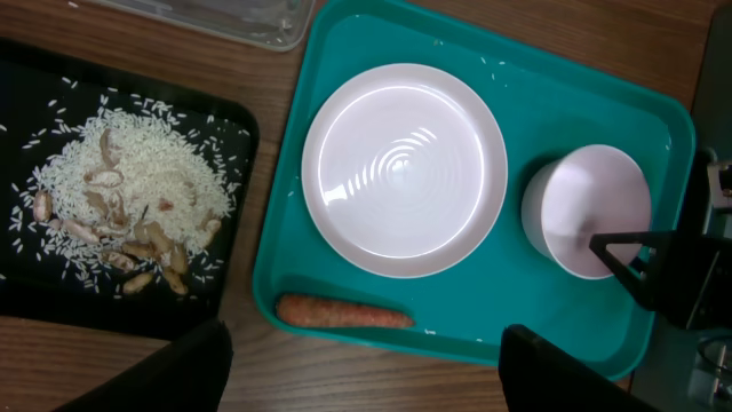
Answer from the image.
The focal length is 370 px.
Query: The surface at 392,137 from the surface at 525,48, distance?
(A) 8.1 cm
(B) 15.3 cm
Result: B
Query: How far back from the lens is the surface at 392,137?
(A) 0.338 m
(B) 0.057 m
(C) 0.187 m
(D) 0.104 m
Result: A
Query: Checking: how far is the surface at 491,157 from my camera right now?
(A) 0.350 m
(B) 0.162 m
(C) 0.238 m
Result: A
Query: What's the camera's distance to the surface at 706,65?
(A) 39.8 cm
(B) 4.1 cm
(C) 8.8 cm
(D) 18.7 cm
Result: A
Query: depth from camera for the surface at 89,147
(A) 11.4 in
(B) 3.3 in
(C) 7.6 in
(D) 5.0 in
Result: A
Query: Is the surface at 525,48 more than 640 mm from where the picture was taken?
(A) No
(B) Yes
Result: A
